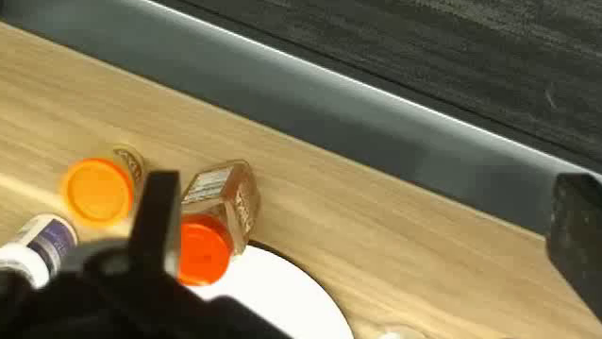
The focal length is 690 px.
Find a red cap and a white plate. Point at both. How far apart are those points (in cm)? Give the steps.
Red cap: at (207, 246), depth ~ 41.7 cm
White plate: at (265, 282), depth ~ 52.0 cm
Offset across the image ~ 6.3 cm
Depth offset = 52.0 - 41.7 = 10.3 cm
Straight-line distance = sqrt(offset across the image**2 + depth offset**2) = sqrt(6.3**2 + 10.3**2) = 12.1 cm
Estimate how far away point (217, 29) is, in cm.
136.1
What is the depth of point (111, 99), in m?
0.524
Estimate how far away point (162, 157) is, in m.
0.529
